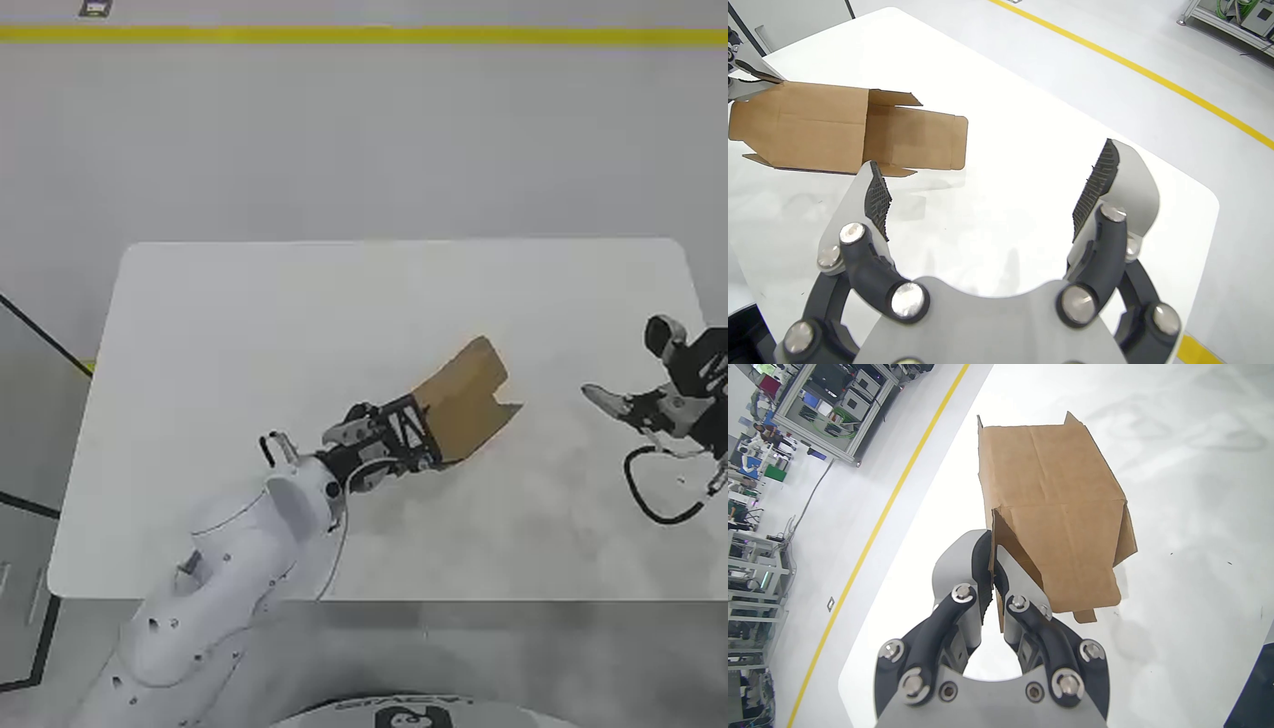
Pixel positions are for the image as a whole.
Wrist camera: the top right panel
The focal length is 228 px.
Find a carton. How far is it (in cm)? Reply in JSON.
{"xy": [810, 127], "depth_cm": 21.2}
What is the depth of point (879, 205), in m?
0.105
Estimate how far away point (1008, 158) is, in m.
0.410
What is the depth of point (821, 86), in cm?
21.5
